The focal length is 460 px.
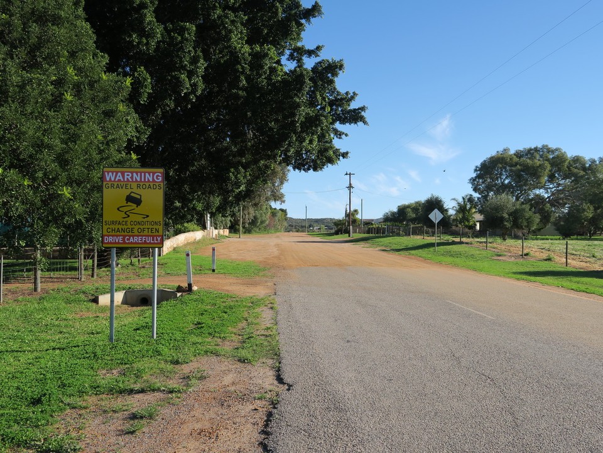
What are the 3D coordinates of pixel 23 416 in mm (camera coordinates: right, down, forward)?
(-2598, 1770, 4281)

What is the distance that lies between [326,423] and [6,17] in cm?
981

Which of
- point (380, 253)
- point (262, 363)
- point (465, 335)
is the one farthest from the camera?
point (380, 253)

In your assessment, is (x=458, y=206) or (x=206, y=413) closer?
(x=206, y=413)

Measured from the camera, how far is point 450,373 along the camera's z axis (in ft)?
18.5

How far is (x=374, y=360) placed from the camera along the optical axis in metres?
6.18

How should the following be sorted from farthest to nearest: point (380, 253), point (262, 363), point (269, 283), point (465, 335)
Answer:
point (380, 253) → point (269, 283) → point (465, 335) → point (262, 363)

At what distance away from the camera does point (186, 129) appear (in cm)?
1759

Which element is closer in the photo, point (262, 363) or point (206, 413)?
point (206, 413)

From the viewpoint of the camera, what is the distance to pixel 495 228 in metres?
44.6

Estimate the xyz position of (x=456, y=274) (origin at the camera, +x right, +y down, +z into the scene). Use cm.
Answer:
(661, 202, 1948)

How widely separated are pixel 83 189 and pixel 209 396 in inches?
266

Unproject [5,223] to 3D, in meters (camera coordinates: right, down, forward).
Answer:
(-6.46, -0.06, 9.99)

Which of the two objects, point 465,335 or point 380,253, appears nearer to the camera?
point 465,335

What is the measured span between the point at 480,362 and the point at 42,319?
8.14m

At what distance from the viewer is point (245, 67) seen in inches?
604

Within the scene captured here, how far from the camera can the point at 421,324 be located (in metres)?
8.58

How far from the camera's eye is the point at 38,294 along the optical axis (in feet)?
40.4

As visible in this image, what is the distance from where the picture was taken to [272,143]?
664 inches

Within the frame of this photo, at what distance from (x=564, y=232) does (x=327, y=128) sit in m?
72.7

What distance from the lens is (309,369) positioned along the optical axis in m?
5.79

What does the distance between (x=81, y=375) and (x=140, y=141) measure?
10.5m

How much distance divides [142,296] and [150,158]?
6.96 m
